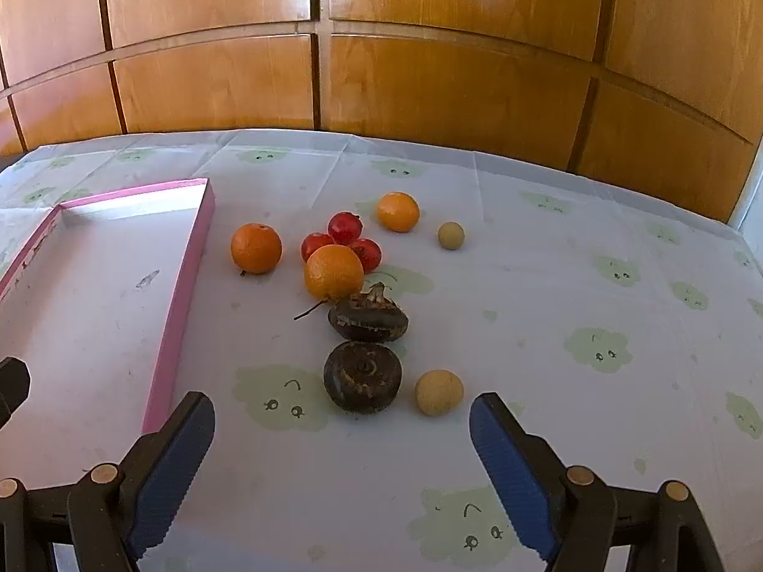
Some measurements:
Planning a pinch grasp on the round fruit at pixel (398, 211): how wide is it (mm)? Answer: 39 mm.
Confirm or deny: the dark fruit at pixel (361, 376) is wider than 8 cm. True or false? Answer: False.
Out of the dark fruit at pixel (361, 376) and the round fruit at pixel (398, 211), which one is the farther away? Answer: The round fruit.
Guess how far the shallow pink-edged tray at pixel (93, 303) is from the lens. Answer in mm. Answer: 256 mm.
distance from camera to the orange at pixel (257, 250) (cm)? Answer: 27.1 cm.
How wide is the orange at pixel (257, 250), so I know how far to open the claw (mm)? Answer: 38 mm.
